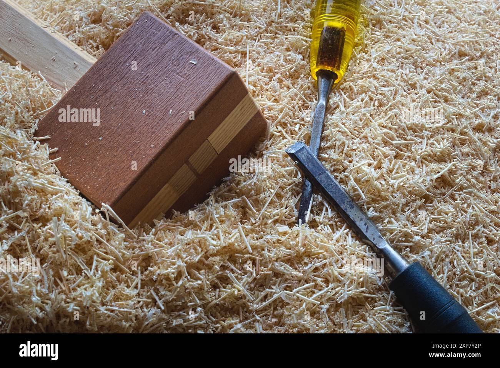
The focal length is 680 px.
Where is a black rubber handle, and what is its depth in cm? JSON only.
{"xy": [431, 303], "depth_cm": 47.1}
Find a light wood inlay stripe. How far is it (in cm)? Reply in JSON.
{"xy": [166, 195], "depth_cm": 51.3}
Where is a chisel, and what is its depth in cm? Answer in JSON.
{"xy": [401, 271], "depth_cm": 48.2}
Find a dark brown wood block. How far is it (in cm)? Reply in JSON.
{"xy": [151, 123], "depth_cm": 50.8}
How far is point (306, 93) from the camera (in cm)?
57.0
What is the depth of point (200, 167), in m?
0.522
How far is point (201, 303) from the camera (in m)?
0.477
